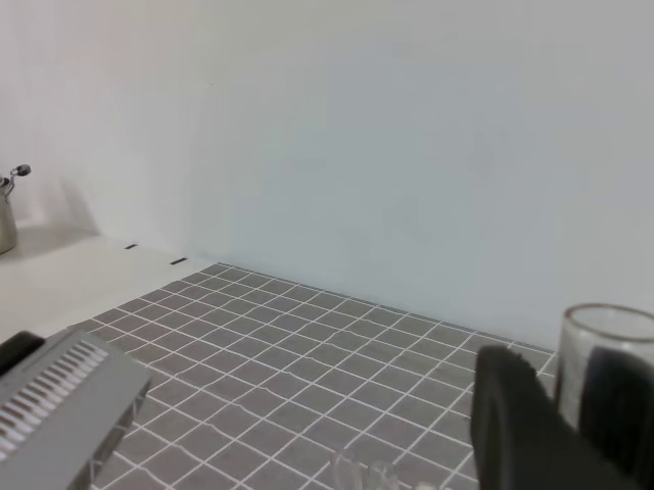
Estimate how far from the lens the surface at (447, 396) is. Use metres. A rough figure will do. Its depth is about 0.64 m.
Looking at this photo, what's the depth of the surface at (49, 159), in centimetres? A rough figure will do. Somewhere near 131 cm.
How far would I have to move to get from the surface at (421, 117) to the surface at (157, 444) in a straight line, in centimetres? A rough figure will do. 46 cm
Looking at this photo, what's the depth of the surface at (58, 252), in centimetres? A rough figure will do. It's roughly 118 cm from the lens.
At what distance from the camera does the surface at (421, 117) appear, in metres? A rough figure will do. It's roughly 0.72 m from the lens.
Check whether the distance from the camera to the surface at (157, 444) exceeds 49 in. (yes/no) No.
